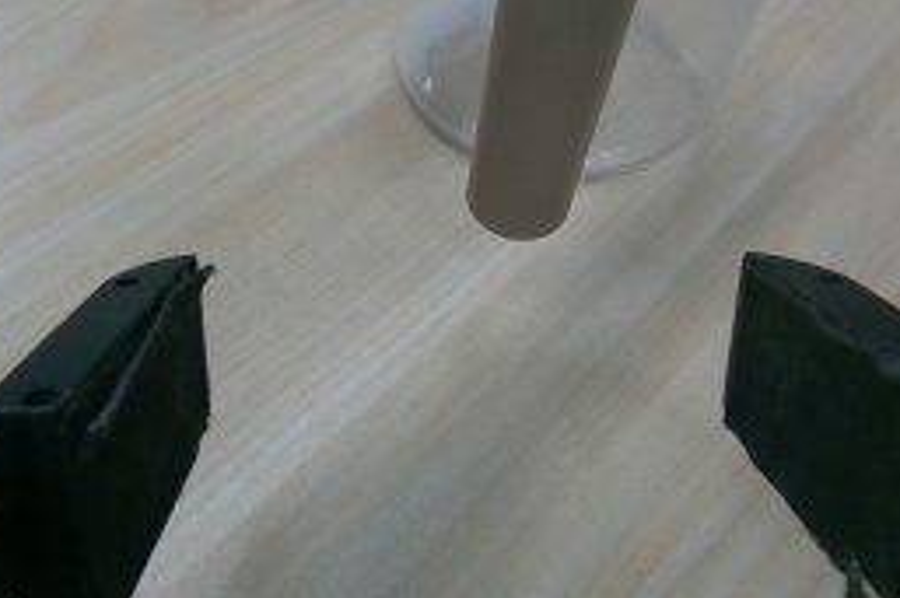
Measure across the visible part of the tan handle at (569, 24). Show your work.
Real size ≈ 1.8 cm
Opposite edges: (498, 5), (623, 39)
Size in pixels = √((623 - 498)² + (39 - 5)²) = 130 px
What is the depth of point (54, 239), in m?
0.154
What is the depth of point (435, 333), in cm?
14.6
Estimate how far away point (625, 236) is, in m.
0.161
